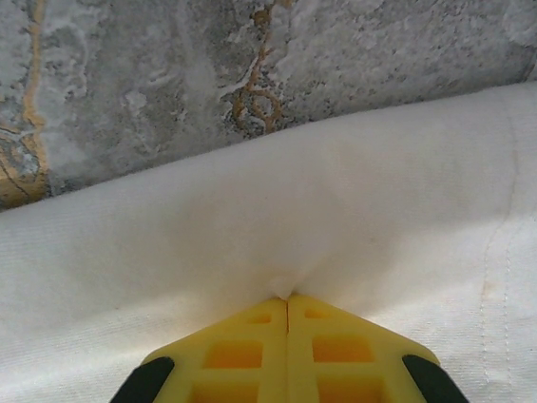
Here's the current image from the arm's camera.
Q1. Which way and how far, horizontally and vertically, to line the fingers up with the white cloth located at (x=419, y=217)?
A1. 28mm right and 30mm up

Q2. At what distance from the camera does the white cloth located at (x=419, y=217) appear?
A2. 79mm

